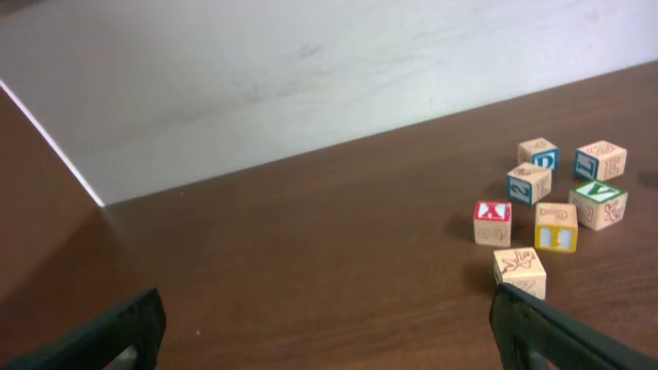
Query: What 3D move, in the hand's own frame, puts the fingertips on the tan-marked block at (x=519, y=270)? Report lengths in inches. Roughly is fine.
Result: Move 6 inches right, 4 inches down and 5 inches forward.
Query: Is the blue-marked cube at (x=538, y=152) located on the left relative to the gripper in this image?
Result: no
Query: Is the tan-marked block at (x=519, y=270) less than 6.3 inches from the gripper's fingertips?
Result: no
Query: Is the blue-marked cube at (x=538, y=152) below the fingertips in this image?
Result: No.
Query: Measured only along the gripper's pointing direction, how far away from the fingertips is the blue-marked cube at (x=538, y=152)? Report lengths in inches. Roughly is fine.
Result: Looks like 11 inches.
